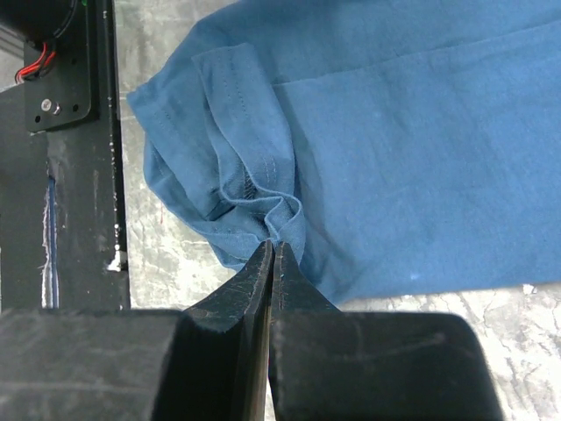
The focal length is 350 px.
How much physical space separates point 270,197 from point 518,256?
137mm

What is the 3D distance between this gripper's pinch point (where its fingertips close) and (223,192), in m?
0.065

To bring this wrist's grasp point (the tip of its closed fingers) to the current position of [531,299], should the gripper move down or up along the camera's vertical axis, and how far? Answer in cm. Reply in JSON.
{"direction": "down", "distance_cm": 2.9}

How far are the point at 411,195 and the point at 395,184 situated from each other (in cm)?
1.1

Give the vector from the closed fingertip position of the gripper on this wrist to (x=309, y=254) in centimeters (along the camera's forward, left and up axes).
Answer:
(5.7, -1.9, -0.9)

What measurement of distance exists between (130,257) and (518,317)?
0.252 m

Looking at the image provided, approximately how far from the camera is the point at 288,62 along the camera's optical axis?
22.4cm

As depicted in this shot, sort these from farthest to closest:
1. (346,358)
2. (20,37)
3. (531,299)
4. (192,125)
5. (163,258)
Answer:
(20,37), (163,258), (192,125), (531,299), (346,358)

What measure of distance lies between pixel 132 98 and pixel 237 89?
0.269 ft

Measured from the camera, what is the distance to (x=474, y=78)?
0.637 ft

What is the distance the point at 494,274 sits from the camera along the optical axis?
7.27 inches

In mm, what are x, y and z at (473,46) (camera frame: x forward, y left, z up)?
(195, -106, 92)

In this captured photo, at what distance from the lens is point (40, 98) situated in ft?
0.928

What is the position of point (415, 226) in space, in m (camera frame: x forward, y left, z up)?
(0.196, -0.073, -0.010)

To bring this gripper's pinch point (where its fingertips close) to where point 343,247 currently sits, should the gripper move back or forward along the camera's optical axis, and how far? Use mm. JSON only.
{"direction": "forward", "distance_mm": 53}

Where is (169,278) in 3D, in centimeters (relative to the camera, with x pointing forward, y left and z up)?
(24.4, 8.4, -5.0)

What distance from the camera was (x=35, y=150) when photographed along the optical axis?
0.287 metres

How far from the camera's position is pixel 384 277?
0.193 metres

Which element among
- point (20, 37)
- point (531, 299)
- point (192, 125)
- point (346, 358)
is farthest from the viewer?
point (20, 37)

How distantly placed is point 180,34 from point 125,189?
0.411 ft

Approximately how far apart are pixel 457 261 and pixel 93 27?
32.2cm

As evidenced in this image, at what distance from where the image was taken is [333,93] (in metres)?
0.216

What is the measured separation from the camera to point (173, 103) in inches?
9.02

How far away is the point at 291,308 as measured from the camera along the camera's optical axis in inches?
3.15

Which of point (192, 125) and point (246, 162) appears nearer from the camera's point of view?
point (246, 162)

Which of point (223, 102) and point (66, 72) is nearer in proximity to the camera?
point (223, 102)

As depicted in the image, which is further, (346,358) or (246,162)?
(246,162)
